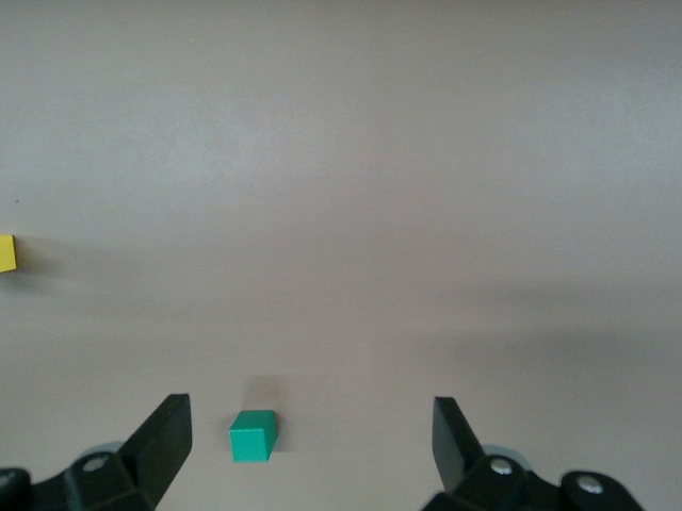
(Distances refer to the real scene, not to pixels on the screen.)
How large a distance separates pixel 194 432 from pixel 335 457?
21.0 centimetres

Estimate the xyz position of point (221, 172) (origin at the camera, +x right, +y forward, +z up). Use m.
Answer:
(-0.162, 0.545, 0.111)

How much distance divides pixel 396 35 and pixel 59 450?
0.77 meters

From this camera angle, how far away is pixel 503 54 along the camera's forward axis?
1.632 ft

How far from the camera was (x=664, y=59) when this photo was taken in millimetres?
485

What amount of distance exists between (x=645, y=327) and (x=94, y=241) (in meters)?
0.75

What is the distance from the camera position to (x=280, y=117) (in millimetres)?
528

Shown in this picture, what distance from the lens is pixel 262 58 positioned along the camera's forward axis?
0.52m

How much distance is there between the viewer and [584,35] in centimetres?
48.8

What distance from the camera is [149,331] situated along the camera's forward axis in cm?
58.5

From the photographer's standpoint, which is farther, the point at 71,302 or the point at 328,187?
the point at 71,302

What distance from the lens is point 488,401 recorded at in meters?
0.56

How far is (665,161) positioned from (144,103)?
0.66 meters

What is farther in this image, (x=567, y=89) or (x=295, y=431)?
(x=295, y=431)

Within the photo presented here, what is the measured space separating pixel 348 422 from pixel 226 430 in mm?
181

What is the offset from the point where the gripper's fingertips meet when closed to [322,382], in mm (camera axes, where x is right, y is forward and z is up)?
(-19, 413, -116)

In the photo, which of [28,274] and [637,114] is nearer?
[637,114]

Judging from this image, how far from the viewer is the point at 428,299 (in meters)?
0.55

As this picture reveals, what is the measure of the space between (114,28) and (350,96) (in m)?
0.32

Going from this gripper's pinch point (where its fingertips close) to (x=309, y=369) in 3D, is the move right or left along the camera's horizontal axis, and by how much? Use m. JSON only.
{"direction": "left", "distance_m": 0.037}

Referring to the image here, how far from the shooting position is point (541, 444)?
567 mm

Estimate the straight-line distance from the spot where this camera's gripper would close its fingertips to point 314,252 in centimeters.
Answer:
39.3

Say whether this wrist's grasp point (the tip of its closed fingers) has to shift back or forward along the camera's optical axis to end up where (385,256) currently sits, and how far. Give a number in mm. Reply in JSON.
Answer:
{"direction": "forward", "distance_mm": 381}

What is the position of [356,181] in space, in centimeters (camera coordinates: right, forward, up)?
(1.6, 53.3, 9.8)

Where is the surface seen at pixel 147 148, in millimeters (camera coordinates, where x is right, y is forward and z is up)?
(-262, 547, 145)
